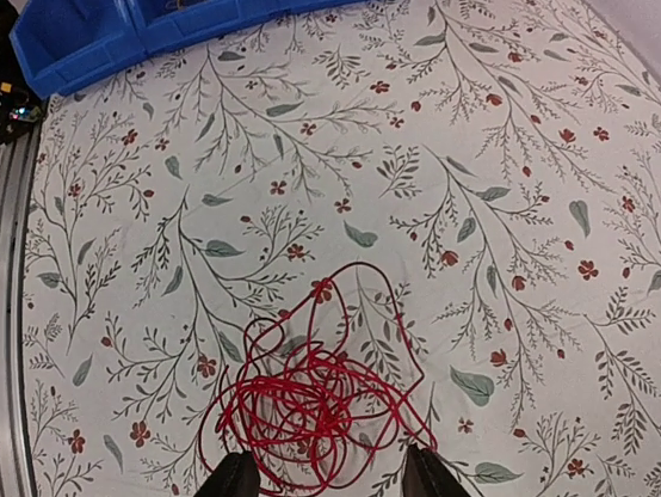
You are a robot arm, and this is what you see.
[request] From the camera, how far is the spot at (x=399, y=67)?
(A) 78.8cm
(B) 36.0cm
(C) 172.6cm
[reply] B
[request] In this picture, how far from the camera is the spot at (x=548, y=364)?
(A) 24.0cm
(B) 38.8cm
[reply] A
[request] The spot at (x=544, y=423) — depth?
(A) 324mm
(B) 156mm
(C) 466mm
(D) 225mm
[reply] D
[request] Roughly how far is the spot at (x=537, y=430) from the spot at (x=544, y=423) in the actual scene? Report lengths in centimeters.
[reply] 0.7cm
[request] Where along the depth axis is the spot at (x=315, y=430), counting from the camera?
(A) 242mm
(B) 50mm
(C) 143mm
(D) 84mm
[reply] A
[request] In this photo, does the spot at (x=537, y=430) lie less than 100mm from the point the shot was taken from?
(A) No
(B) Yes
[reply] A
